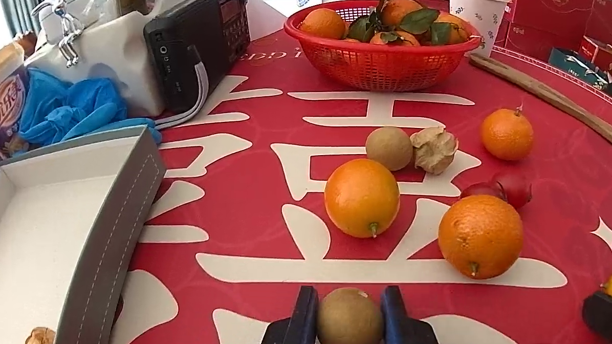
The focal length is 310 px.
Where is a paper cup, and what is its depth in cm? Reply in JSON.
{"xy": [476, 6], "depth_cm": 25.5}
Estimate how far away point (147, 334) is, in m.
0.117
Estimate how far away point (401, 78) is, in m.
0.220
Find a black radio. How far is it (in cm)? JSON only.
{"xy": [197, 42], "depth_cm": 20.1}
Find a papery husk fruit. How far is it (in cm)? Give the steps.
Position in the image: (435, 150)
Endpoints: (432, 127), (439, 173)
Size in the image = sqrt((439 - 432)^2 + (173 - 127)^2) = 47 px
Physical size: about 2.6 cm
Distance from the camera = focal length * physical size / size in the image = 310 * 2.6 / 47 = 17.1 cm
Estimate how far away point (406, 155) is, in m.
0.169
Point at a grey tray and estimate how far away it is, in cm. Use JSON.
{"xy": [100, 227], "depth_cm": 10.9}
